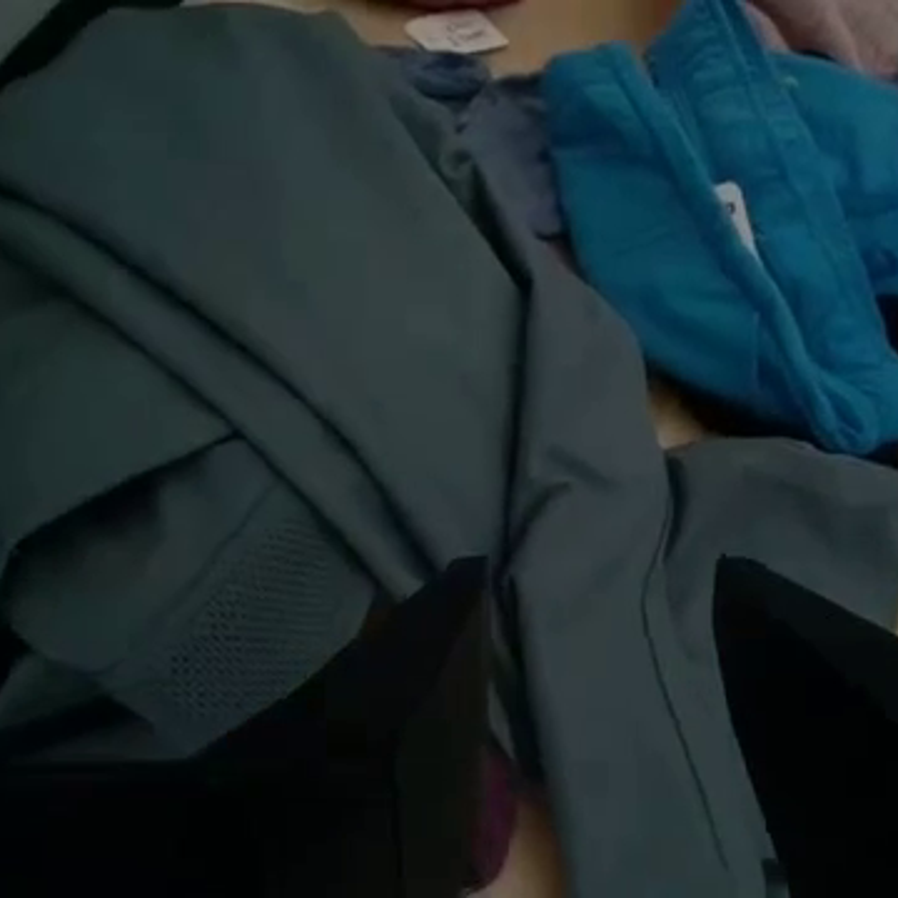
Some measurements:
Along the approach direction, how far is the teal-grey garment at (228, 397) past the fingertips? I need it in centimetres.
~7.6cm
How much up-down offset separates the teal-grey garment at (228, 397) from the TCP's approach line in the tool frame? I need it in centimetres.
up: 0.6cm
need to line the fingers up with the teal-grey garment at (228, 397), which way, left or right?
left
